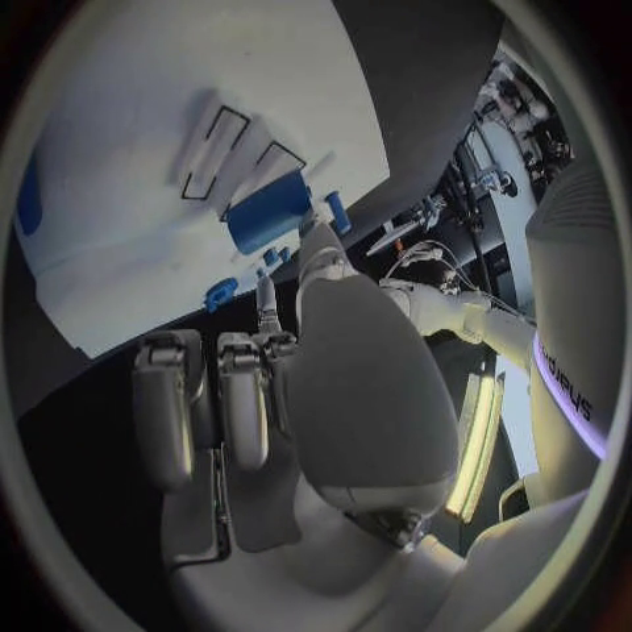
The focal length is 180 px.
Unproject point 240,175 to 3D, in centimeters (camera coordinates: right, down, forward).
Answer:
(-4.6, -7.2, 9.5)

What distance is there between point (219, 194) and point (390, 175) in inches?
10.92

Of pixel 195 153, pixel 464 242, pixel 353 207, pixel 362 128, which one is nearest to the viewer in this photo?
pixel 195 153

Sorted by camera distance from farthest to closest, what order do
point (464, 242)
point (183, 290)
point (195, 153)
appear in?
point (464, 242)
point (183, 290)
point (195, 153)

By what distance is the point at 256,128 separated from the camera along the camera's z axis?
0.237 feet

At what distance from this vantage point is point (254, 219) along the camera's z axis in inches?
4.48

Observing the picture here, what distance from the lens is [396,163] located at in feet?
0.709

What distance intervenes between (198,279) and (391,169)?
0.324m

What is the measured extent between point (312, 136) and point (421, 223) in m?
1.598

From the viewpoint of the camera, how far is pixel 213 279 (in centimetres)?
25.2

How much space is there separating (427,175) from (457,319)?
0.312 metres

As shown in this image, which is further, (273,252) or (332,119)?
(273,252)

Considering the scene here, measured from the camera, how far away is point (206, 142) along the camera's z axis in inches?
2.54

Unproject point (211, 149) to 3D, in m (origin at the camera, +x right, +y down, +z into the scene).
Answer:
(-0.054, -0.072, 0.070)

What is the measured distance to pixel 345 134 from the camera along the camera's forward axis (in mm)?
125

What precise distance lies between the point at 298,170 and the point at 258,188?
0.102 ft

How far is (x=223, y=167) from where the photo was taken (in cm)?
8.4

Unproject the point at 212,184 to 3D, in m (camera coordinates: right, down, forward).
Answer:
(-0.063, -0.067, 0.091)

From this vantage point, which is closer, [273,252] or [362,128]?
[362,128]

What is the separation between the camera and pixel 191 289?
22.7 cm

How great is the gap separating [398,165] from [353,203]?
9.8 cm

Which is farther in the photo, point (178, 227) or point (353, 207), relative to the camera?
point (353, 207)

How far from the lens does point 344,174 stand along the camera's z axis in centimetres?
18.5
